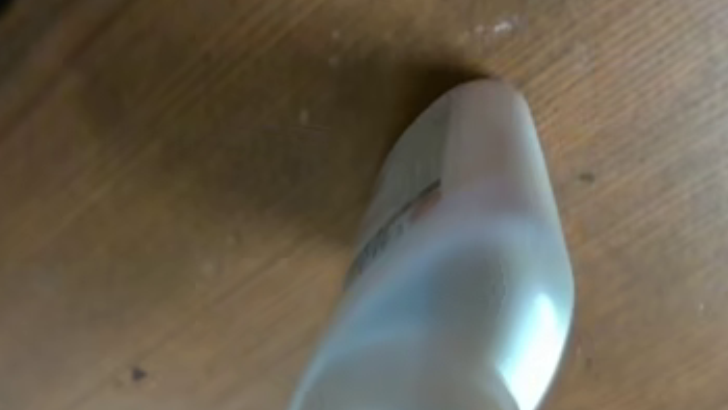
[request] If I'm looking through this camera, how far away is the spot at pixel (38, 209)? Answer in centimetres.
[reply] 20.6 centimetres.
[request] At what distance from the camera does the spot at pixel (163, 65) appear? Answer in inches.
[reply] 7.2 inches.
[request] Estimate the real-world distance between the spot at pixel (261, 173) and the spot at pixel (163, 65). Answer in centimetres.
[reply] 3.7 centimetres.
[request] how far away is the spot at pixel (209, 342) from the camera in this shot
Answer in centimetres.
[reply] 21.5 centimetres.
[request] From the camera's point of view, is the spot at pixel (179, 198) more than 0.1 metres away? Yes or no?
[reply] Yes.
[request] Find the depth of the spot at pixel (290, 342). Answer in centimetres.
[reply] 21.1 centimetres.
